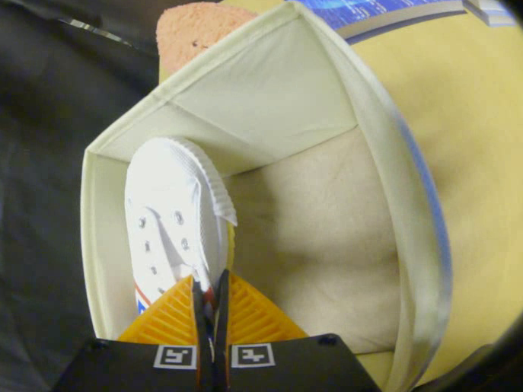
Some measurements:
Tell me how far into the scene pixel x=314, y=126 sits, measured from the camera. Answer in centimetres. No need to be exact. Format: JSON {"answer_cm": 19}
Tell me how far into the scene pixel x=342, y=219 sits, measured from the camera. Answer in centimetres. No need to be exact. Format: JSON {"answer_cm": 22}
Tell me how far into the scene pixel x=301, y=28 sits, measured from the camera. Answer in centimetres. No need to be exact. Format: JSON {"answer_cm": 9}
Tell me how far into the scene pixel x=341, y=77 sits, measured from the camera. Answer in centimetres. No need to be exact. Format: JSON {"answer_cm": 13}
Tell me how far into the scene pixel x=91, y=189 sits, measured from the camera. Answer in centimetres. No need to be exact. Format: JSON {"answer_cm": 15}
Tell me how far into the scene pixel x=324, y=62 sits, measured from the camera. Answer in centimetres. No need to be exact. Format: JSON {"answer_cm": 12}
